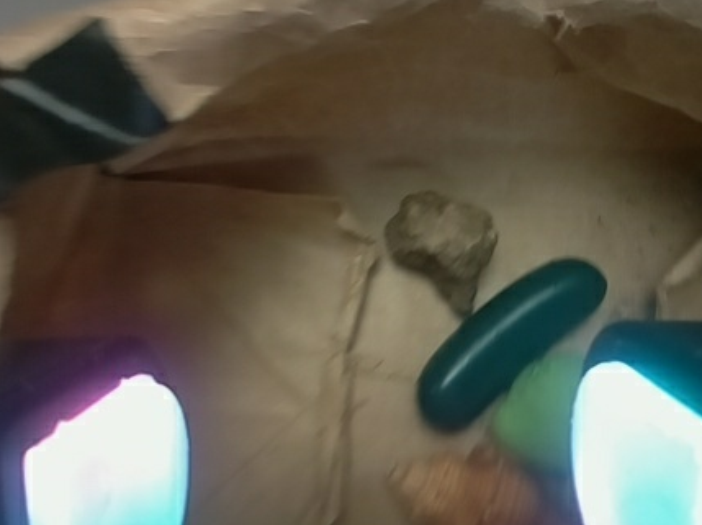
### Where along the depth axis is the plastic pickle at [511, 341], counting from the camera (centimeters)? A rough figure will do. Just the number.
17

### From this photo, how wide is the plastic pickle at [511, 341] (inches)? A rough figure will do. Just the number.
1

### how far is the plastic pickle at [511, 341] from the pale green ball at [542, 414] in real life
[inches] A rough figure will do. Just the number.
1

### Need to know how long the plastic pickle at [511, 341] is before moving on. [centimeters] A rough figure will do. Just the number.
7

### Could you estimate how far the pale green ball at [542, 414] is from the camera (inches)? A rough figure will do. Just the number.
6

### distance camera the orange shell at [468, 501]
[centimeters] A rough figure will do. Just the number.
15

